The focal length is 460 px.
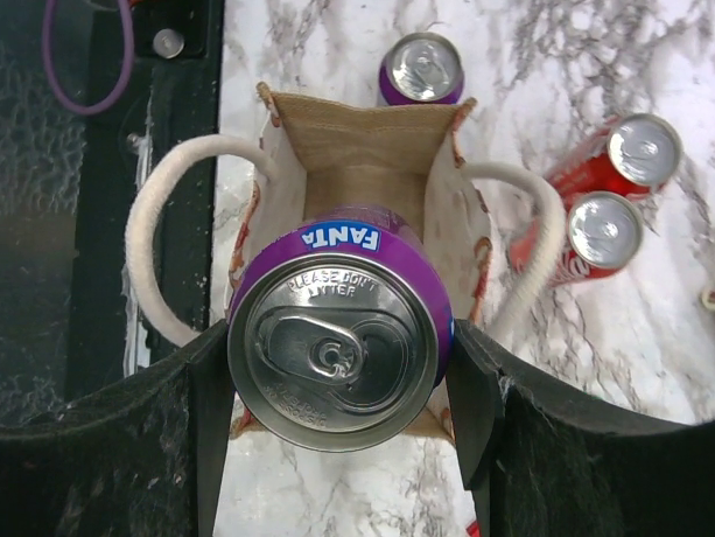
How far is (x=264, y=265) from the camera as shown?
0.393 ft

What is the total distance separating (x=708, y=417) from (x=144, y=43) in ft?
2.097

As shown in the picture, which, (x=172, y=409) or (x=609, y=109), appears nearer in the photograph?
(x=172, y=409)

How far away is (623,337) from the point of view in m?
0.418

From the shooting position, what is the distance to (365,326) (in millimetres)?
119

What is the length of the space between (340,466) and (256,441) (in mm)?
78

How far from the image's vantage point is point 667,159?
321 mm

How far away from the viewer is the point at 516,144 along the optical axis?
441 mm

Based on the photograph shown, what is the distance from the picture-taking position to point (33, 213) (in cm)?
43.2

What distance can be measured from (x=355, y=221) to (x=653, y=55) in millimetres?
488

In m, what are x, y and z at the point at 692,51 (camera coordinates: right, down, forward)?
(0.338, -0.218, 0.454)

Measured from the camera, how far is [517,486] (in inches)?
3.18

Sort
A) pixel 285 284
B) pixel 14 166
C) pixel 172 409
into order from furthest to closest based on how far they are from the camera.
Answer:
pixel 14 166 → pixel 285 284 → pixel 172 409

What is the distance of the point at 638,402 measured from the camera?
41.1 centimetres

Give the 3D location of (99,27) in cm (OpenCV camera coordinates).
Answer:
(-25.5, -23.8, 45.4)

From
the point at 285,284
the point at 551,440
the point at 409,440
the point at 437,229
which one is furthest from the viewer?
the point at 409,440

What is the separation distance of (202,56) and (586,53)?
0.382 meters

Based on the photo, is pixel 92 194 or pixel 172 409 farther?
pixel 92 194

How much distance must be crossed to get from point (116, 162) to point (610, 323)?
0.489m

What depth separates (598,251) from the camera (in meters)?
0.313

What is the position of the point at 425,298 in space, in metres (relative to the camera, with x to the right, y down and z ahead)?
(0.018, 0.008, 0.120)

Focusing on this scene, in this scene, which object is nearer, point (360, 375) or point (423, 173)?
point (360, 375)
